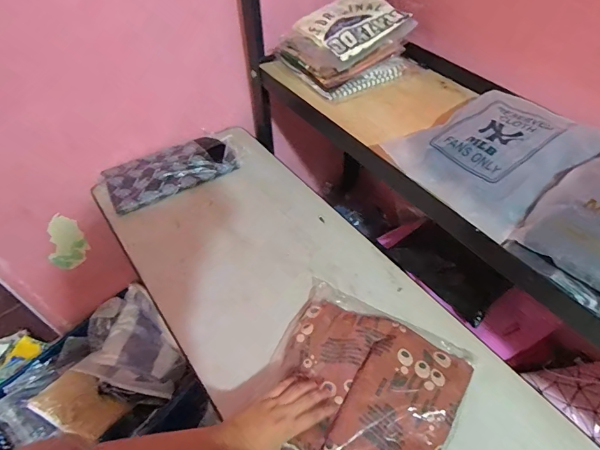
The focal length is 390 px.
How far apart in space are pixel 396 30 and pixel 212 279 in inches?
27.47

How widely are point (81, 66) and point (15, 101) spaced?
16.0 centimetres

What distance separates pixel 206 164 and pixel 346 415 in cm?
67.3

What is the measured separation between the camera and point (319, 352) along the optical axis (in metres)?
0.696

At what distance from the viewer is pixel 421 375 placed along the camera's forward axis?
653 mm

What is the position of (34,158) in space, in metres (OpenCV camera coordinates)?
(-0.642, -0.161, 0.962)

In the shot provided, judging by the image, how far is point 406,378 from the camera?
64.6 centimetres

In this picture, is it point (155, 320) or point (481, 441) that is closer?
point (481, 441)

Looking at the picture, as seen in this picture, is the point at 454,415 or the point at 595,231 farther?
the point at 454,415

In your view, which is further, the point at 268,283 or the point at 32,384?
the point at 32,384

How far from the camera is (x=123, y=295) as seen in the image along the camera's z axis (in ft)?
4.130

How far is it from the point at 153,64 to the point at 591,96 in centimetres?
100.4

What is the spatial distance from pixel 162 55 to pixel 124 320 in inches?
31.76

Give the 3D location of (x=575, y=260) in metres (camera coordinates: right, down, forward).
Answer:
(0.399, 0.051, 0.560)

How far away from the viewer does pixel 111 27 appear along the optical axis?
2.591 feet

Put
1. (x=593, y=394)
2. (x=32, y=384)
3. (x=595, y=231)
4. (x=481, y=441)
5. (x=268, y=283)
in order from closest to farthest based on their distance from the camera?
(x=595, y=231) < (x=481, y=441) < (x=268, y=283) < (x=593, y=394) < (x=32, y=384)

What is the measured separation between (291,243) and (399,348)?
31.9 cm

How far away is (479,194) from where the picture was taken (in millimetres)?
658

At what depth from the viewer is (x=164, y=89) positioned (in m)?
1.025

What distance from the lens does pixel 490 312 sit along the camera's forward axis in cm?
106.7

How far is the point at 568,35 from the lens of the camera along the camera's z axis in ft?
2.852

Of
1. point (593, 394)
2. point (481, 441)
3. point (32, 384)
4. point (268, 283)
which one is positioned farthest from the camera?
point (32, 384)

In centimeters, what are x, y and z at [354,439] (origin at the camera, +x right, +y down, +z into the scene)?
(8.2, 32.5, 59.3)
